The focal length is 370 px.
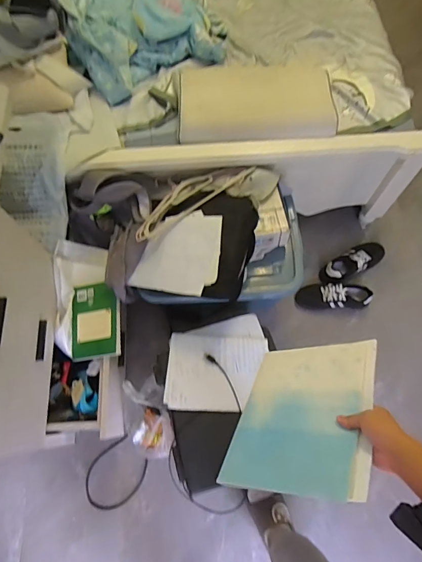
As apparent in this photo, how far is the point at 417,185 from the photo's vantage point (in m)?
1.54

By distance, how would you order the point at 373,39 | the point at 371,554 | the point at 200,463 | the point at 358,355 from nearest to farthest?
the point at 358,355
the point at 200,463
the point at 371,554
the point at 373,39

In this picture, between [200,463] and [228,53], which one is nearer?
[200,463]

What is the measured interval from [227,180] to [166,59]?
0.52 m

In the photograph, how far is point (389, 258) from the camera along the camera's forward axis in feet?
4.80

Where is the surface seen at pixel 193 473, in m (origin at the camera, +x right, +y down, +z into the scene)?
(-0.049, 0.544, 1.047)

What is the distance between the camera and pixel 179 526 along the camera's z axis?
1.24 metres

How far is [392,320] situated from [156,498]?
3.476ft

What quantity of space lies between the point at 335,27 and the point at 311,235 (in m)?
0.76

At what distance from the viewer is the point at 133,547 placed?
1212 mm

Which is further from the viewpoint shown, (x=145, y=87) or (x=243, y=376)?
(x=145, y=87)

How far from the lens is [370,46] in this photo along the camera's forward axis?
1242 mm

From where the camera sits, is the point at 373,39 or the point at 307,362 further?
the point at 373,39

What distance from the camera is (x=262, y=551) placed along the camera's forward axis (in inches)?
46.72

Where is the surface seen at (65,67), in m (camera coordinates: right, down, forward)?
(-0.487, -0.712, 1.213)

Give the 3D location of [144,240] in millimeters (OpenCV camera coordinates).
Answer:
(-200, -121, 1094)

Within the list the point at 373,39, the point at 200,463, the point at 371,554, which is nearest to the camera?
the point at 200,463

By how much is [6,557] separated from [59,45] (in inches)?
67.73

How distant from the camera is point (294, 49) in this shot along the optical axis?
1.29 meters

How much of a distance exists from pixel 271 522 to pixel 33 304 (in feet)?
3.27

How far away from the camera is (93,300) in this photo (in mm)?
1203

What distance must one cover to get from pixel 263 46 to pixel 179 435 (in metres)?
1.34

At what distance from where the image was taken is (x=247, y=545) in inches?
47.43
